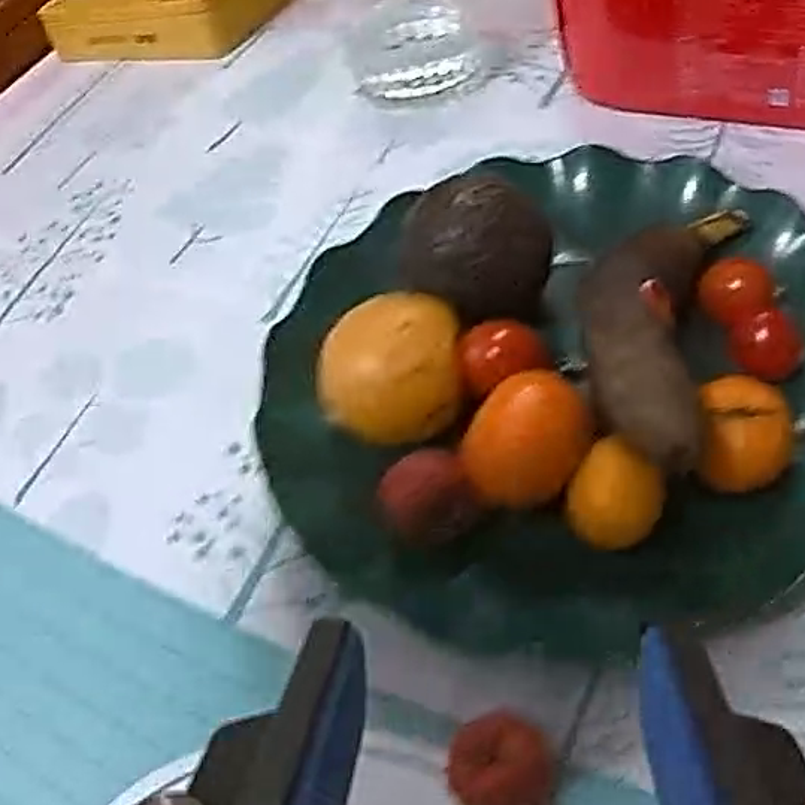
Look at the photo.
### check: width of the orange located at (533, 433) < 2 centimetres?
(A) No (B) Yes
A

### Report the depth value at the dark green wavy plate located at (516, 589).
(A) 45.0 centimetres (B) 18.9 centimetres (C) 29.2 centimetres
C

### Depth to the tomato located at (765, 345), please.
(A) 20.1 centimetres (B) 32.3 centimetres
B

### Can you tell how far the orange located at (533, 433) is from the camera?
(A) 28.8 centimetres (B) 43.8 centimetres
A

